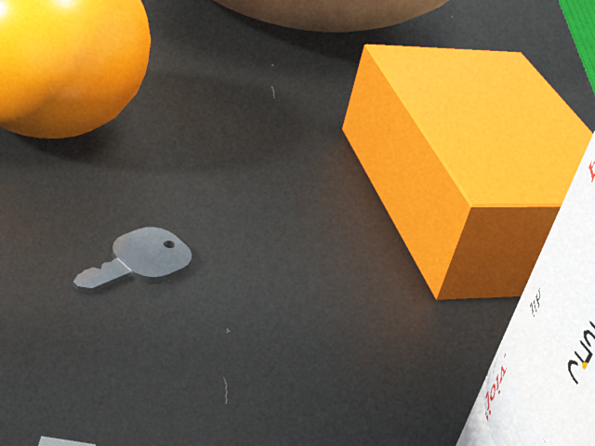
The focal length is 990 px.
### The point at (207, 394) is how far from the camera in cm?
28.4

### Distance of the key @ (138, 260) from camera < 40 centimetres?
Yes

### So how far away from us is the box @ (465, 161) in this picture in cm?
33.5

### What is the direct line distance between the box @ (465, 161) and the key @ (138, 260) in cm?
11.4

